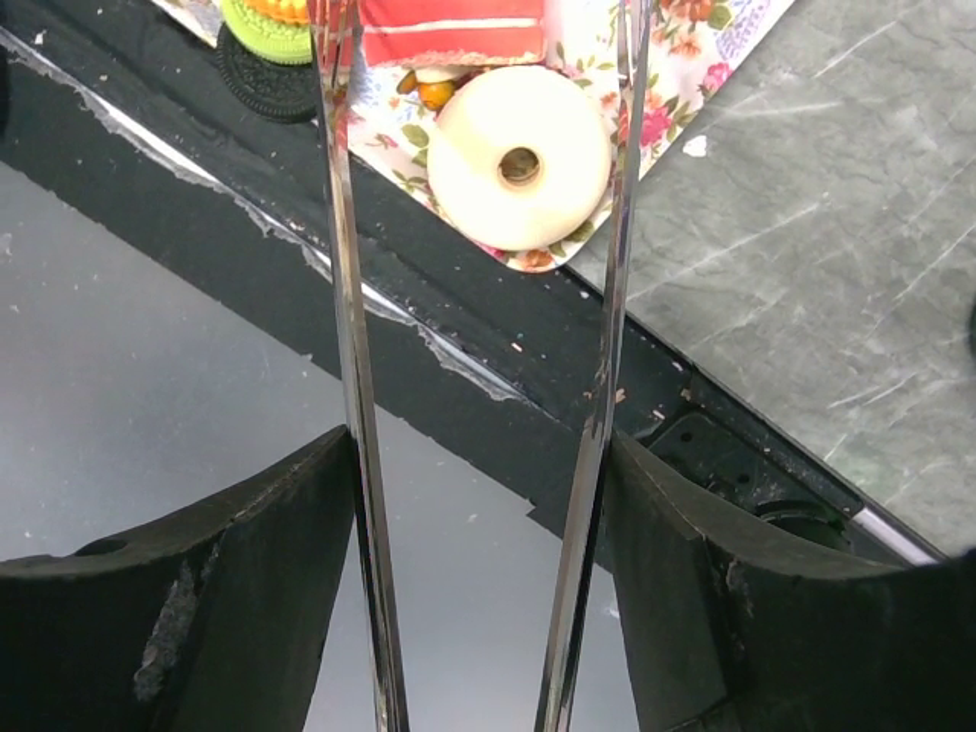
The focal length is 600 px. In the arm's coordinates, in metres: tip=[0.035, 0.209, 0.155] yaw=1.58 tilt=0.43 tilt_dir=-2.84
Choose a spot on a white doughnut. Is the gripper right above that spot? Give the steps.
White doughnut: pixel (513, 107)
Where the gripper would land: (527, 274)
Offset right in the picture ≈ -0.004 m
Offset up in the picture ≈ 0.069 m
Picture right, in the arm's axes = (cos(yaw), sin(yaw)) = (cos(1.58), sin(1.58)) = (-0.009, 1.000)
Picture up, in the arm's axes = (-sin(yaw), cos(yaw)) = (-1.000, -0.009)
Move = offset right × picture right + offset up × picture up = -0.004 × (-0.009, 1.000) + 0.069 × (-1.000, -0.009) = (-0.069, -0.005) m
Goal = tip + move = (0.035, 0.209) + (-0.069, -0.005) = (-0.034, 0.204) m
Distance to move = √((-0.069)² + (-0.005)²) = 0.069 m
Lined up (within 0.02 m)? 0.069 ≥ 0.02, so no
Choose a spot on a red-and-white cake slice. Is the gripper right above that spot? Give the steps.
Red-and-white cake slice: pixel (415, 34)
Where the gripper would land: (527, 274)
Offset right in the picture ≈ -0.040 m
Offset up in the picture ≈ 0.093 m
Picture right, in the arm's axes = (cos(yaw), sin(yaw)) = (cos(1.58), sin(1.58)) = (-0.009, 1.000)
Picture up, in the arm's axes = (-sin(yaw), cos(yaw)) = (-1.000, -0.009)
Move = offset right × picture right + offset up × picture up = -0.040 × (-0.009, 1.000) + 0.093 × (-1.000, -0.009) = (-0.093, -0.041) m
Goal = tip + move = (0.035, 0.209) + (-0.093, -0.041) = (-0.058, 0.168) m
Distance to move = √((-0.093)² + (-0.041)²) = 0.102 m
Lined up (within 0.02 m)? 0.102 ≥ 0.02, so no
